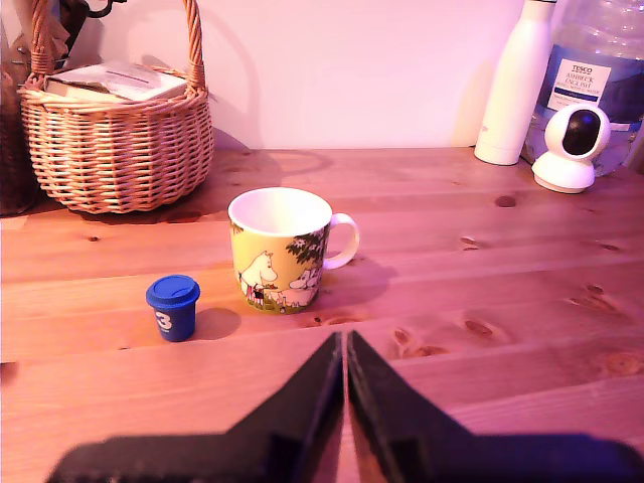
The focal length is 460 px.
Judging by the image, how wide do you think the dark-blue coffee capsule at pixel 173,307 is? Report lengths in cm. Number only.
2.8
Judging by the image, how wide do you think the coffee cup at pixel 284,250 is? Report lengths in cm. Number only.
10.9
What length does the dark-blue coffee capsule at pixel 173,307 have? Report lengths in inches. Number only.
1.9
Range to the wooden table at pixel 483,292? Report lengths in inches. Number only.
16.6
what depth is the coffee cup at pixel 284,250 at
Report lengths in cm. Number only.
33.5
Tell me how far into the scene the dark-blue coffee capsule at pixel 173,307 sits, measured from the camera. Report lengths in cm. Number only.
31.2
